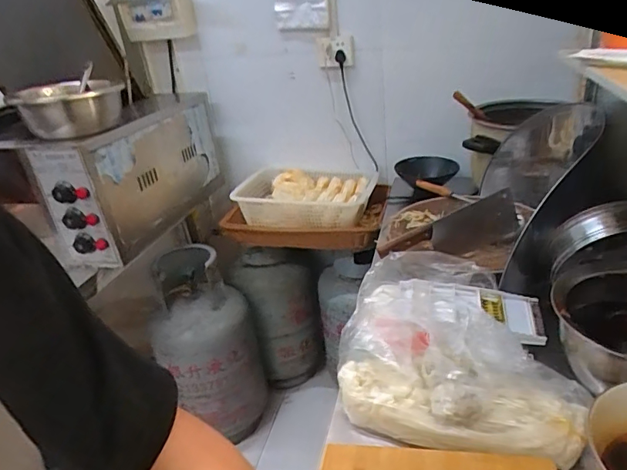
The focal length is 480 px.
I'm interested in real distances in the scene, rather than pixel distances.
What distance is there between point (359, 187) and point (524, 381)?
0.879 metres

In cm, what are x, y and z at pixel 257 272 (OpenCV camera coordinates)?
(-18.3, 12.3, 160.1)

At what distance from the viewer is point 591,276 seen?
77.2 cm

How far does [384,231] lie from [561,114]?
1.575 feet

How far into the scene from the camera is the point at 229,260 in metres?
1.626

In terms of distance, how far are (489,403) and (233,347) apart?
2.977ft

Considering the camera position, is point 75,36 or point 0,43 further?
point 0,43

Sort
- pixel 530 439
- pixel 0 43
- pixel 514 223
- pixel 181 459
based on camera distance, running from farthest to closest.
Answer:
pixel 0 43 → pixel 514 223 → pixel 530 439 → pixel 181 459

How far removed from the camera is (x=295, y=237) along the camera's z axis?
1352 mm

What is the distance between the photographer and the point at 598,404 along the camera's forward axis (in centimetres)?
59.5

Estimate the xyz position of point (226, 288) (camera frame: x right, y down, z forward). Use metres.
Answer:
(-0.261, 0.162, 1.474)

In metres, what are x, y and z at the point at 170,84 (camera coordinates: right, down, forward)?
(-0.418, -0.442, 1.446)

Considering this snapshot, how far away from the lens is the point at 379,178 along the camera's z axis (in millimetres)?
1486

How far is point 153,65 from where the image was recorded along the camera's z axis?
55.94 inches

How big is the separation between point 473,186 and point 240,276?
0.810 metres

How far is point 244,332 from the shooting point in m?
1.467

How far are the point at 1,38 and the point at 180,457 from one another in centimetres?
145.0

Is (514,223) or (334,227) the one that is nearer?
(514,223)

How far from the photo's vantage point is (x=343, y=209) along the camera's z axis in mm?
1296

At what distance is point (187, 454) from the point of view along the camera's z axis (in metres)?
0.364

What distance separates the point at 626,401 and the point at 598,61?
21.17 inches

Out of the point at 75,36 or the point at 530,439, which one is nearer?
the point at 530,439

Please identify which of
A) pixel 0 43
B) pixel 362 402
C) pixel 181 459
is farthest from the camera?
pixel 0 43
